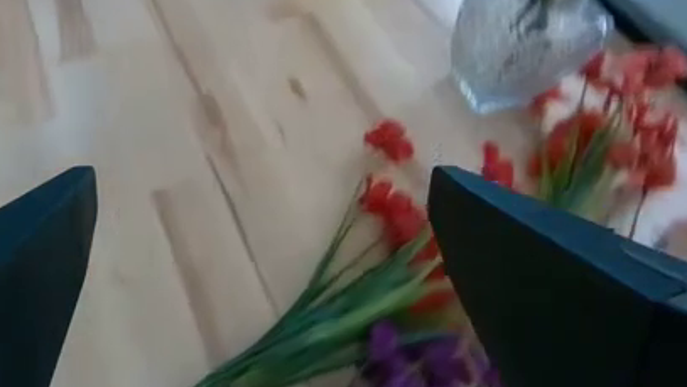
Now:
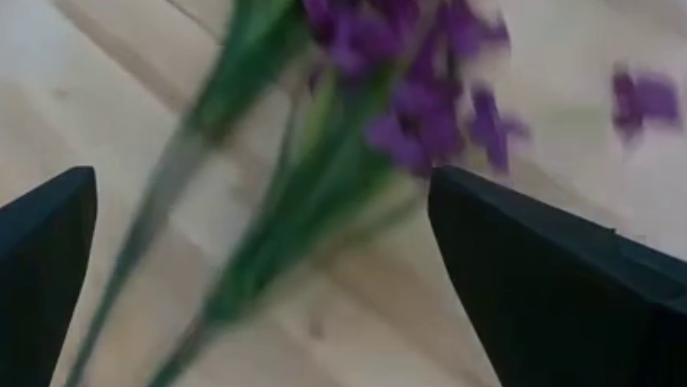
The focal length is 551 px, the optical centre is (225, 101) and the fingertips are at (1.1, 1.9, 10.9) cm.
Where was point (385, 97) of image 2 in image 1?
out of view
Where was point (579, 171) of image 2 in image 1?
out of view
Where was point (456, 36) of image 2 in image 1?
out of view
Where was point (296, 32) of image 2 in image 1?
[347, 352]
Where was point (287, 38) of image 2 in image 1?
[338, 352]
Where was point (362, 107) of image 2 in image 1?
out of view
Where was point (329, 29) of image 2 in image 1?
[385, 373]
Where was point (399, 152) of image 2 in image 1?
out of view
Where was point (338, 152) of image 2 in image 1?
out of view
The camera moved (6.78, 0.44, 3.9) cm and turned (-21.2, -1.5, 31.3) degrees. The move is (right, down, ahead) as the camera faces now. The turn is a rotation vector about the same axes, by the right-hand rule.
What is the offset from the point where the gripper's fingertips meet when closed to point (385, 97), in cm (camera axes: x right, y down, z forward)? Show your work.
In image 1: out of view, so can't triangulate
Depth ~ 24.5 cm
Right of the camera = (x - centre x) * depth / focal length = (385 - 225) * 24.5 / 551 = 7.1 cm
Down from the camera = (y - centre y) * depth / focal length = (97 - 101) * 24.5 / 551 = -0.2 cm
Offset = (right, down, depth) - fingertips = (7.1, -0.2, 24.5) - (1.1, 1.9, 10.9) = (6.0, -2.1, 13.6) cm
Between the fingers? no
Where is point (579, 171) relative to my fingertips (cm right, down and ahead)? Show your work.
In image 1: out of view, so can't triangulate
Depth ~ 23.7 cm
Right of the camera ~ 15.4 cm
Down from the camera ~ 3.1 cm
Offset = (right, down, depth) - fingertips = (15.4, 3.1, 23.7) - (1.1, 1.9, 10.9) = (14.3, 1.2, 12.8) cm
Between the fingers? no
